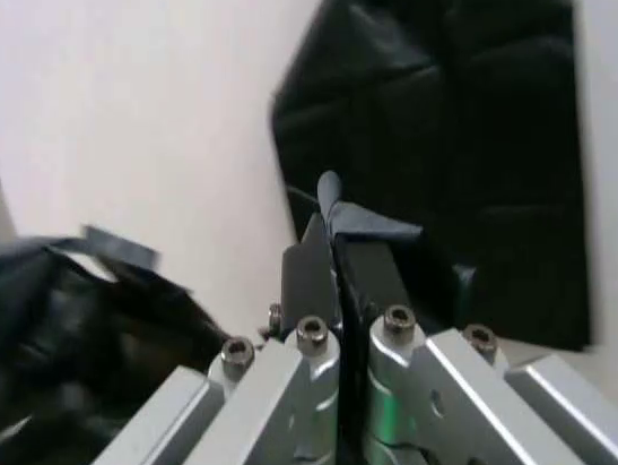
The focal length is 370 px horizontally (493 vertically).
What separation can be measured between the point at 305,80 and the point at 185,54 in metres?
0.185

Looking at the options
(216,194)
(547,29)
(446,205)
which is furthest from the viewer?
(216,194)

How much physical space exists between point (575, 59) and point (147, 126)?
1.677 ft

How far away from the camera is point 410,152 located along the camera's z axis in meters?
0.404

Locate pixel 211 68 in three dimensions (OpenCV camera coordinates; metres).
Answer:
(-0.129, -0.162, 0.479)

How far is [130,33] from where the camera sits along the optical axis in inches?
19.86

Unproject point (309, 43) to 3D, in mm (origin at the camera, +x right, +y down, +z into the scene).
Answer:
(-1, -156, 406)

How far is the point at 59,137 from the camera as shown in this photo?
59.1 centimetres

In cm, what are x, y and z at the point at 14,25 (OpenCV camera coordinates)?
(-47.8, -25.1, 56.4)

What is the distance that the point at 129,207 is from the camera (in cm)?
57.9

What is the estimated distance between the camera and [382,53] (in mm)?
389

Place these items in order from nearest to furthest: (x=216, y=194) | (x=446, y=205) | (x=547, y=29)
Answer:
1. (x=547, y=29)
2. (x=446, y=205)
3. (x=216, y=194)

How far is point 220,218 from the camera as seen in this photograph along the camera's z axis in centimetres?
53.1

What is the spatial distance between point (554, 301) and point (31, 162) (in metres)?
0.795

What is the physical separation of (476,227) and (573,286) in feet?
0.312

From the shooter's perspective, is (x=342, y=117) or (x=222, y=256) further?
(x=222, y=256)

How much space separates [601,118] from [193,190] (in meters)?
0.484

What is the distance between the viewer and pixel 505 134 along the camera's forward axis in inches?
14.12

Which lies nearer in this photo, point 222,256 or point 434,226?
point 434,226

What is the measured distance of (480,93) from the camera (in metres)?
0.359

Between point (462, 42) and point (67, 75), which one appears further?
point (67, 75)

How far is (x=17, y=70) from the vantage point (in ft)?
1.917

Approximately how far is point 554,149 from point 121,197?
579mm
